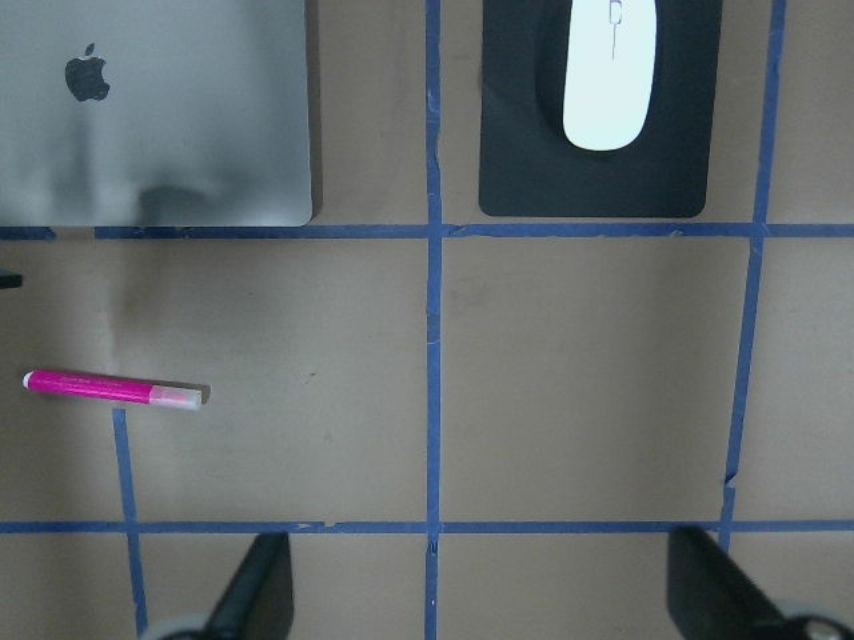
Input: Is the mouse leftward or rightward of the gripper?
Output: right
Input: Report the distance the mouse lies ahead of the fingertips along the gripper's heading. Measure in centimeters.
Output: 27.4
